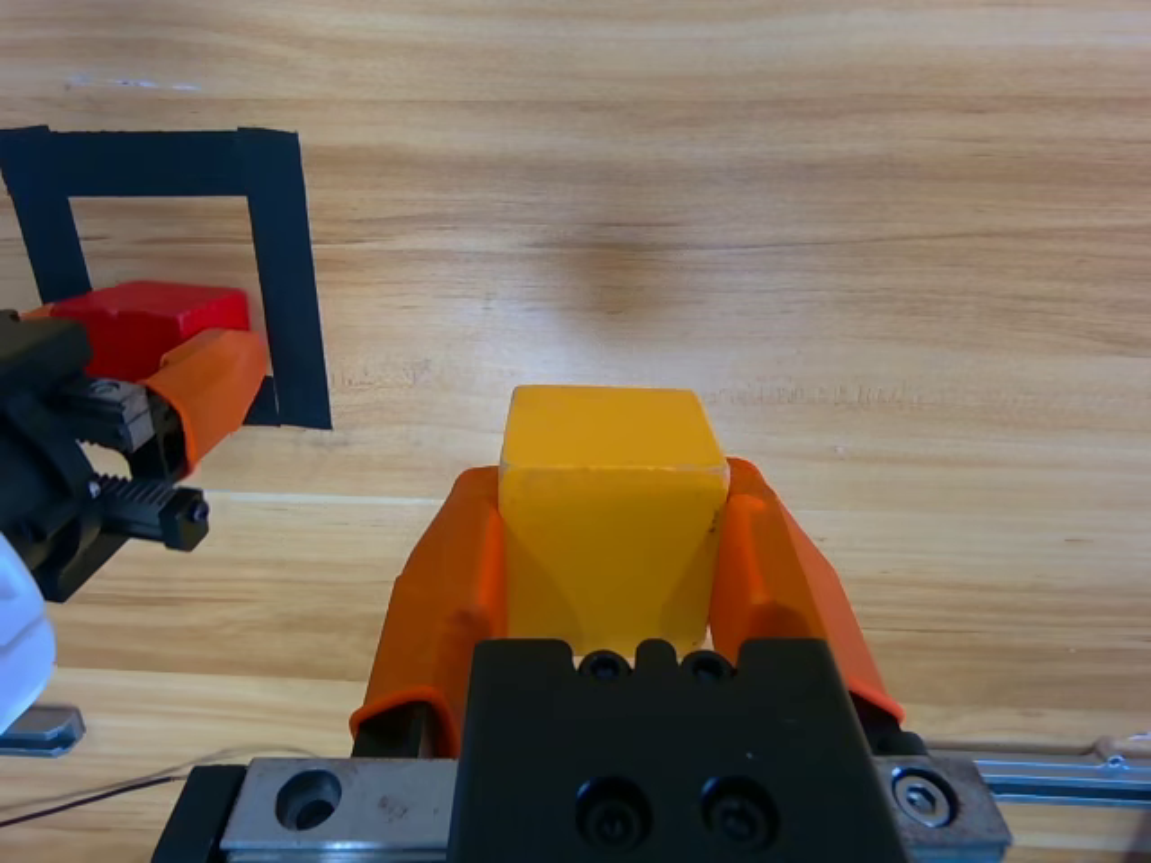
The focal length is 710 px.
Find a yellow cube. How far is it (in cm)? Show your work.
Location: (614, 475)
Edge pixels: (504, 520), (718, 520)
Size in the image = 718 − 504 = 214 px
True size ≈ 3.8 cm
Depth = focal length × true size ÷ size in the image = 710 × 3.8 ÷ 214 = 12.6 cm
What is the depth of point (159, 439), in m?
0.18
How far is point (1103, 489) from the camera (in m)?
0.26
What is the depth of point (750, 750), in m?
0.07
